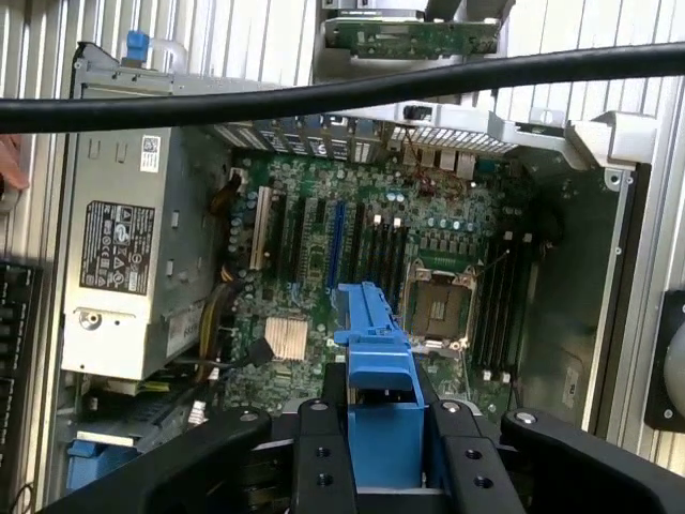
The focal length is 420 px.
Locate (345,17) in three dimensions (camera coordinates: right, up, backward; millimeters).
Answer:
(3, 220, -377)

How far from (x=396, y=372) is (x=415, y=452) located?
0.072 ft

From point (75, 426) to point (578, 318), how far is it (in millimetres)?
413

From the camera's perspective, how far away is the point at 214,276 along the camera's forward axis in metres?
0.445

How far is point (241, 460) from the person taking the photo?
0.317 feet

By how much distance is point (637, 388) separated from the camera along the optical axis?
1.533 ft

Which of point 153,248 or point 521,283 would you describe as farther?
point 521,283

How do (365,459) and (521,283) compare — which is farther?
(521,283)

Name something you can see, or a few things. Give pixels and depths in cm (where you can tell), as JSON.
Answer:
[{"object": "motherboard", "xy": [353, 258], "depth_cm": 44.5}, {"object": "black cable", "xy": [343, 91]}]

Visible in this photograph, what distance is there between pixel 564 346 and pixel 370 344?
29.5 cm

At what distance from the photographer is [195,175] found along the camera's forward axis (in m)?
0.357

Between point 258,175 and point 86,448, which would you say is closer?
point 86,448

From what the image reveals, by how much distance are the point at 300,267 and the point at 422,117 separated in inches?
8.49

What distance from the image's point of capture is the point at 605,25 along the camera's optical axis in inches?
17.82

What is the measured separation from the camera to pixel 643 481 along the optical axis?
0.079 meters

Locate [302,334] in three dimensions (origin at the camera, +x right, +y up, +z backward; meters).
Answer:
(-0.043, -0.078, -0.453)

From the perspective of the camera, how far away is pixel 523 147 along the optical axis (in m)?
0.346

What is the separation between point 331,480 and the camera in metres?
0.079
